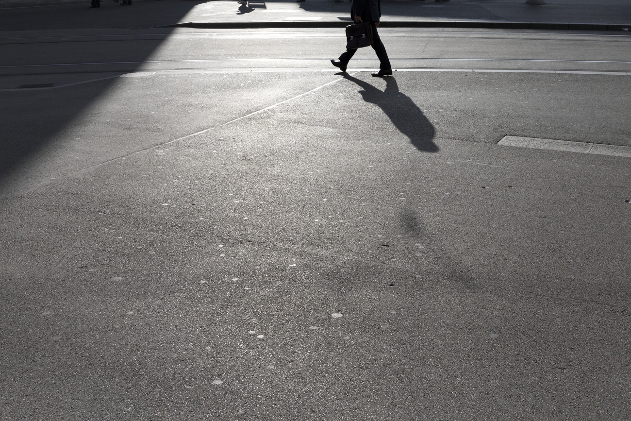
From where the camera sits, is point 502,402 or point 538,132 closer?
point 502,402

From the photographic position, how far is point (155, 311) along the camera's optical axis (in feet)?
13.5

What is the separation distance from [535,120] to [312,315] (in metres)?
5.68

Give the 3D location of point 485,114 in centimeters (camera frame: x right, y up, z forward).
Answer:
(233, 132, 889)

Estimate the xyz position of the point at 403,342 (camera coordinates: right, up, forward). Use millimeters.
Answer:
(509, -763, 3732)

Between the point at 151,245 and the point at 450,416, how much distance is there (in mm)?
2826

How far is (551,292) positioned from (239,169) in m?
3.61

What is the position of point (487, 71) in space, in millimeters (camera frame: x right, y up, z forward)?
(3173, 2569, 11914)

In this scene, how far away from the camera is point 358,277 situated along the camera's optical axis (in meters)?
4.48

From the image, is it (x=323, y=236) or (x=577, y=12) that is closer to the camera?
(x=323, y=236)

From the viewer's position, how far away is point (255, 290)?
4.34 m

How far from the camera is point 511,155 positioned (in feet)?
23.5

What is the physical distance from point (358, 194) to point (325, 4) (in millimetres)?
21089

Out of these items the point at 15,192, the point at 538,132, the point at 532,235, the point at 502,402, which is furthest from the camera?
the point at 538,132

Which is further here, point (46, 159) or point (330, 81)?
point (330, 81)

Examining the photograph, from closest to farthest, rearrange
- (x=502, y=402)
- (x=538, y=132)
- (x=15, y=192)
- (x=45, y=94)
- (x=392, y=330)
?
(x=502, y=402)
(x=392, y=330)
(x=15, y=192)
(x=538, y=132)
(x=45, y=94)

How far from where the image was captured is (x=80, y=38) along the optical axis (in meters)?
18.8

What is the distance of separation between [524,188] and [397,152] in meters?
1.65

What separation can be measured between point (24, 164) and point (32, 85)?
5.40m

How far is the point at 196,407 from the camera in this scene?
10.5 feet

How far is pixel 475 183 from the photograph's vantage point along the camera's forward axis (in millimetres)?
6301

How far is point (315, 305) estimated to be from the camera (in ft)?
13.5

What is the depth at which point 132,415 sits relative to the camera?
10.3 feet
